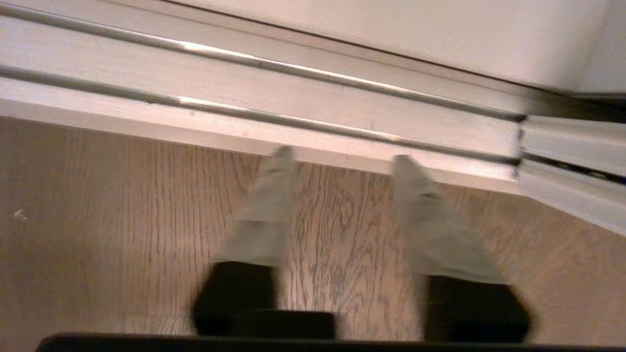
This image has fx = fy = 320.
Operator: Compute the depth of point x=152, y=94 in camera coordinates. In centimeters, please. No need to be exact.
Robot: about 25 centimeters
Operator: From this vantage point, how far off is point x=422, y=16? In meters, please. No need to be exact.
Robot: about 0.26 meters
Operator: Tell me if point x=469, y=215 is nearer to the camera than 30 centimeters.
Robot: no
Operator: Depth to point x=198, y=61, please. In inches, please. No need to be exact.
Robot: about 10 inches
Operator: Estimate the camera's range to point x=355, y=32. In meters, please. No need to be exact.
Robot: about 0.26 meters
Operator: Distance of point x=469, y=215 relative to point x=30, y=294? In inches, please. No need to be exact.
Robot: about 21 inches
